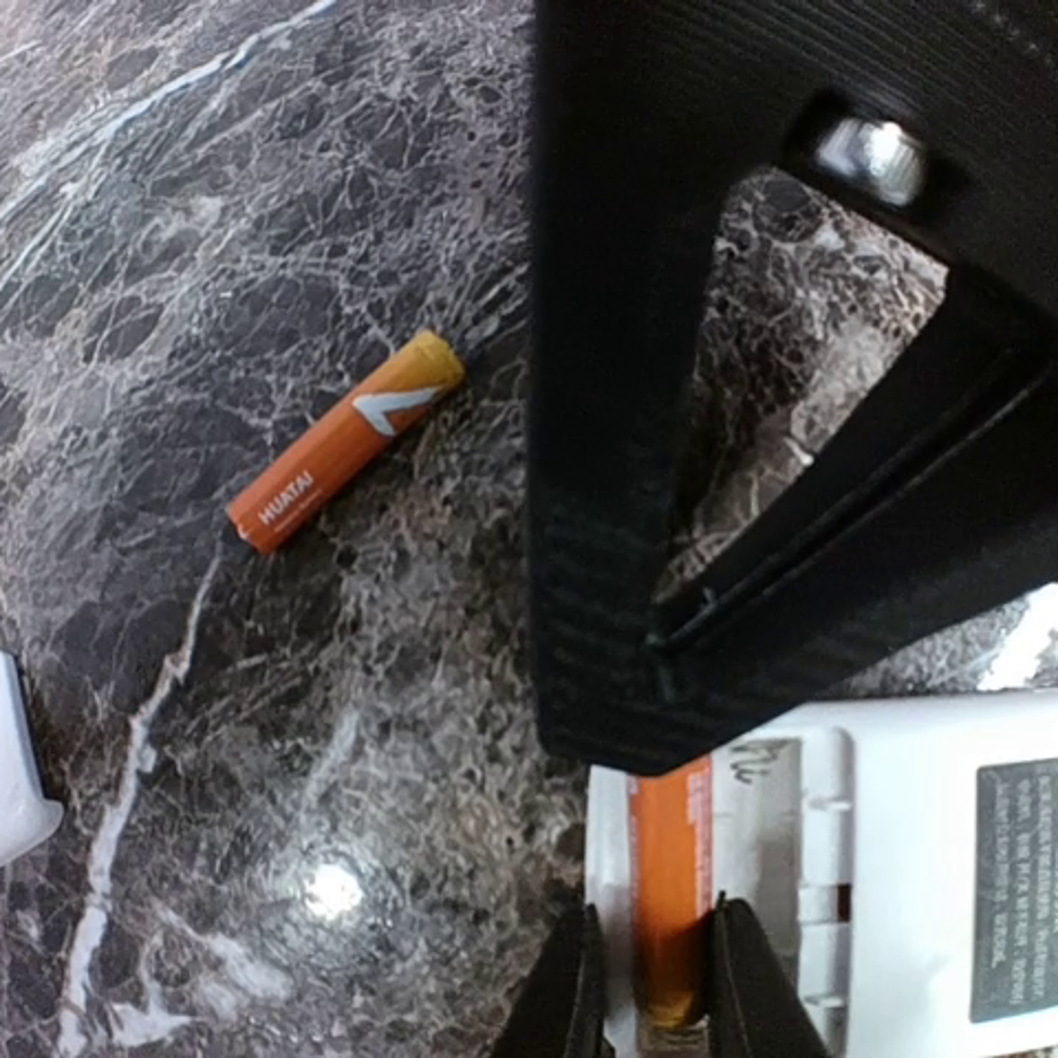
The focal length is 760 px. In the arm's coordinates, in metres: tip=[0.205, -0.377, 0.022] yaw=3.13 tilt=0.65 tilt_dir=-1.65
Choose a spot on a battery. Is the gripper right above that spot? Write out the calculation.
Battery: at (422, 373)
Going straight down, the gripper lands at: (654, 911)
Offset right in the image ≈ -0.034 m
Offset up in the image ≈ 0.081 m
Image right, in the arm's axes = (cos(yaw), sin(yaw)) = (cos(3.13), sin(3.13)) = (-1.000, 0.012)
Image up, in the arm's axes = (-sin(yaw), cos(yaw)) = (-0.012, -1.000)
Move = offset right × image right + offset up × image up = -0.034 × (-1.000, 0.012) + 0.081 × (-0.012, -1.000) = (0.033, -0.081) m
Target = tip + move = (0.205, -0.377) + (0.033, -0.081) = (0.238, -0.458) m
Distance to move = √(0.033² + (-0.081)²) = 0.087 m
Lined up (within 0.02 m)? 0.087 ≥ 0.02, so no
